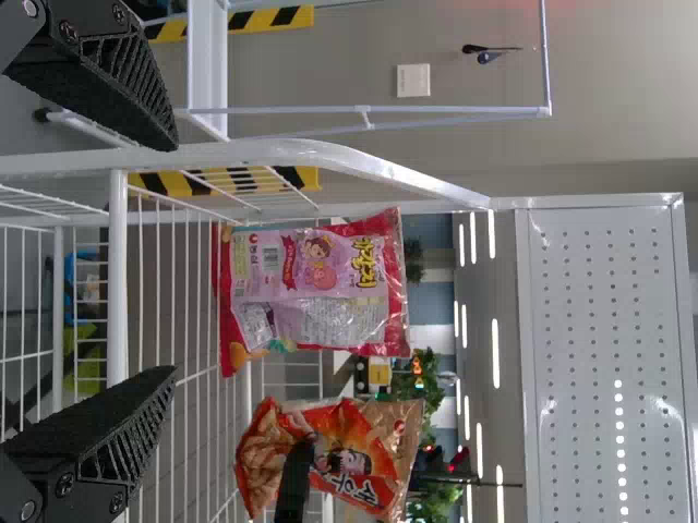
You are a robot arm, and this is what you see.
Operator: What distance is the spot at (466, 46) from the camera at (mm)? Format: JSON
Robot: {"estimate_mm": 1496}
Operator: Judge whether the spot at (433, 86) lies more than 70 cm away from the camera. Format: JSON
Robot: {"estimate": true}
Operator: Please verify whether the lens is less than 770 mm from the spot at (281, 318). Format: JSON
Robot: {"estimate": true}
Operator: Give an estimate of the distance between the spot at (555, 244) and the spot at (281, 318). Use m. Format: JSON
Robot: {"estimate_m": 0.330}
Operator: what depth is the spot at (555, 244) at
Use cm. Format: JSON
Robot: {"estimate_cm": 50.5}
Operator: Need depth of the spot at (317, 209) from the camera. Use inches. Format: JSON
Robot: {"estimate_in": 21.0}
